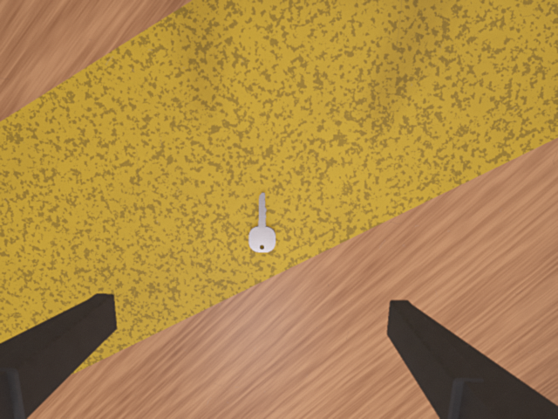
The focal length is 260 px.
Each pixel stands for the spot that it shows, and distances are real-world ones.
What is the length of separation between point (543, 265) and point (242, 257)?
0.251 m

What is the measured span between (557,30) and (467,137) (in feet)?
0.299

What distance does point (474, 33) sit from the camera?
190 millimetres

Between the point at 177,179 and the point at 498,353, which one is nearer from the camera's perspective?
the point at 177,179

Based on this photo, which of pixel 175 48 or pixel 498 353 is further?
pixel 498 353

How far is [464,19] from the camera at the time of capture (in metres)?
0.189

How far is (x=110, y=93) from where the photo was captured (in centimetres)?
20.3

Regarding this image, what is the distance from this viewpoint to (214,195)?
8.49 inches

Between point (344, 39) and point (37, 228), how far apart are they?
0.951ft

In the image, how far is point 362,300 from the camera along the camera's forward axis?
0.230 m

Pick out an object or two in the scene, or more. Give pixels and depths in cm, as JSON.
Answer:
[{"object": "key", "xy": [261, 231], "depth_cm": 21.7}]

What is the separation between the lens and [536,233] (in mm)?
216

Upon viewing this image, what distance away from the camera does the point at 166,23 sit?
0.636 ft

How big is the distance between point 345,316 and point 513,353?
154mm

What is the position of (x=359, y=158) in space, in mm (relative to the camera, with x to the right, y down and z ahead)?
(63, -40, 208)

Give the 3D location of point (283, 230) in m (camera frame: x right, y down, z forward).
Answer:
(0.004, 0.017, 0.220)

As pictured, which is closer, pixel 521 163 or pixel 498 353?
pixel 521 163

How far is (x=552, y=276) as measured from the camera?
0.728 feet
